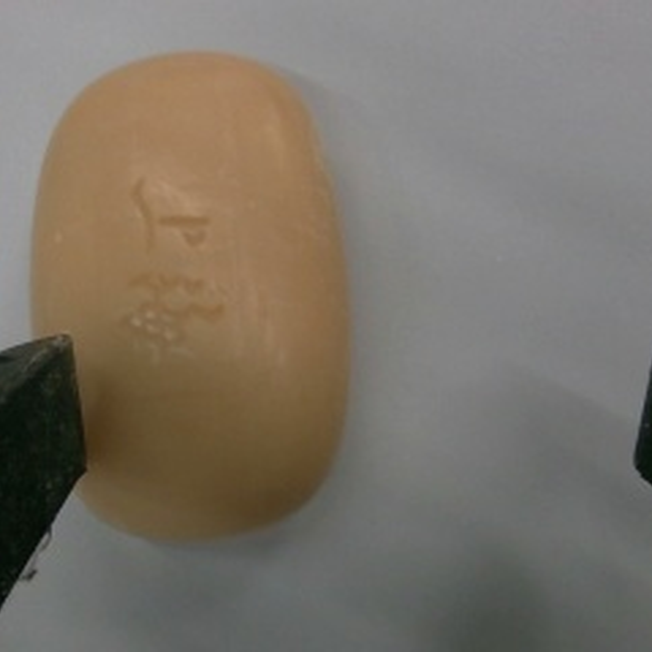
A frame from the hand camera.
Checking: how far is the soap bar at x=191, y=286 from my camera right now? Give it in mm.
97 mm
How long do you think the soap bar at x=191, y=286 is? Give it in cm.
8.5 cm
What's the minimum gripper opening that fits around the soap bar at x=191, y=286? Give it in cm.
5.5 cm
